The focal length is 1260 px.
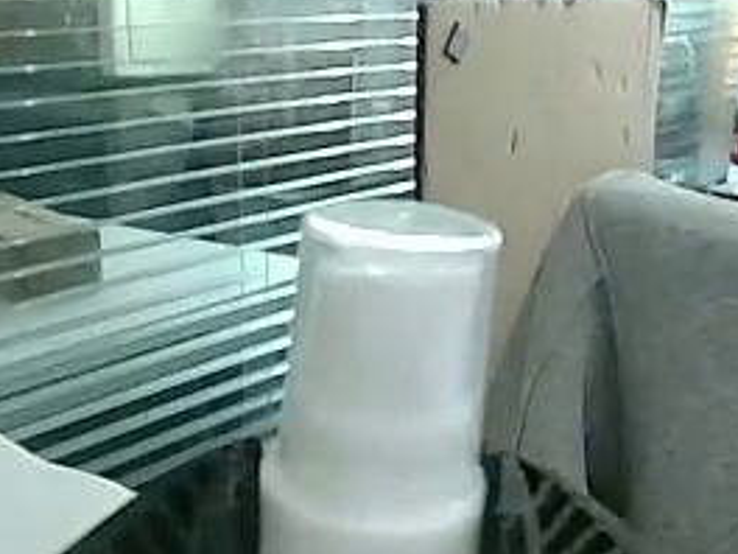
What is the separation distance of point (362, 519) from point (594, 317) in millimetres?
511

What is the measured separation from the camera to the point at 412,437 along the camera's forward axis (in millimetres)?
124

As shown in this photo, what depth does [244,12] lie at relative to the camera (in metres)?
1.100

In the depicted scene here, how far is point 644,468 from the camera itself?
0.618 meters

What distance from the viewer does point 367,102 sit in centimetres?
125.0

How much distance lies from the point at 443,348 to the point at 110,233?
93.7 centimetres

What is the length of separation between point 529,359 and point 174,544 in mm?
551

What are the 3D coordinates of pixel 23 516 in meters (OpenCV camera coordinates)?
(-0.197, 0.137, 0.729)

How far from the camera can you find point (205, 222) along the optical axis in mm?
1103

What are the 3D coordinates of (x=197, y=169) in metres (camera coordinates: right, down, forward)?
(-0.147, -0.092, 1.084)

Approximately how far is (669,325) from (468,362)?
1.583 feet

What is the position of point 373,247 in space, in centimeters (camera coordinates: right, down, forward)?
(0.0, -0.3, 11.9)

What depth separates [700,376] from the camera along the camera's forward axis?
0.585 m

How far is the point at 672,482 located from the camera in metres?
0.607

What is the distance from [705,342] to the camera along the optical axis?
577 millimetres

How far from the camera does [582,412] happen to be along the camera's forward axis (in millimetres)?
634
